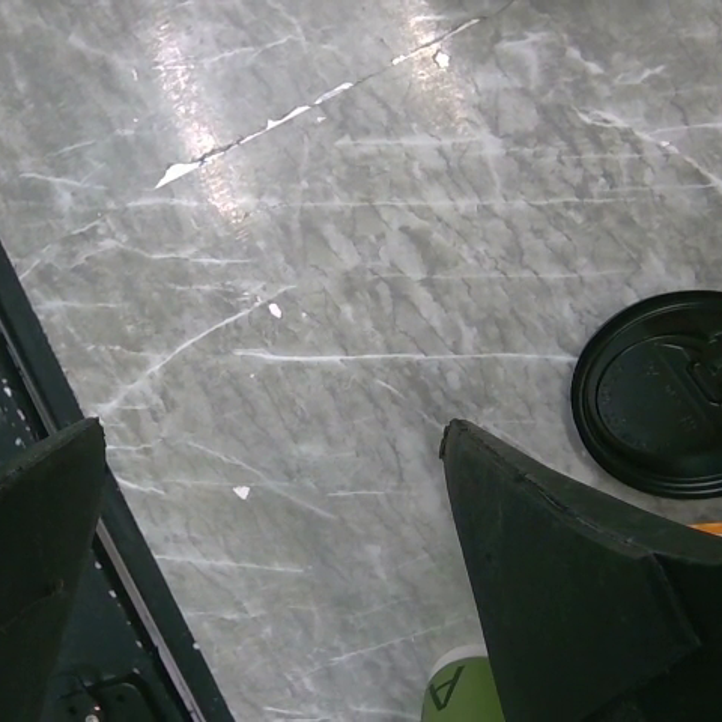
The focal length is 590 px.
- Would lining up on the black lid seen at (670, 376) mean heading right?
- yep
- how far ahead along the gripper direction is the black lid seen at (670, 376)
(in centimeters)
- I'd say 8 cm.
